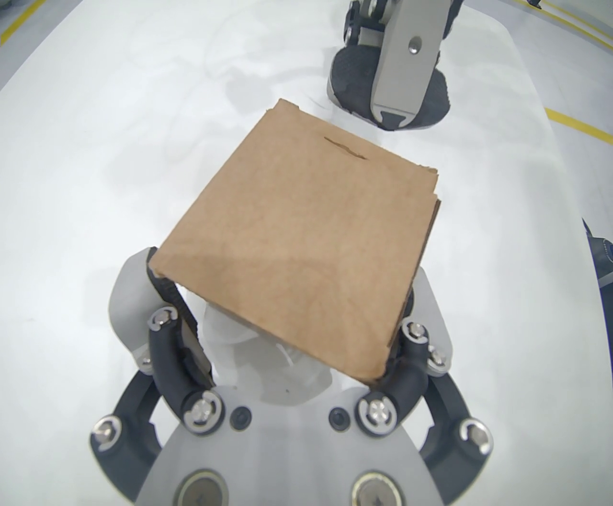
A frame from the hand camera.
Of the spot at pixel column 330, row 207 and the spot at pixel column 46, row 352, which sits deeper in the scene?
Probably the spot at pixel column 46, row 352.
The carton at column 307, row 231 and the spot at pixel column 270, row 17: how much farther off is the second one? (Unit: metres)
That's about 0.162m.
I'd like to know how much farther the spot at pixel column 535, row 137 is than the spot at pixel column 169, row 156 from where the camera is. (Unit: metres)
Approximately 0.075m.
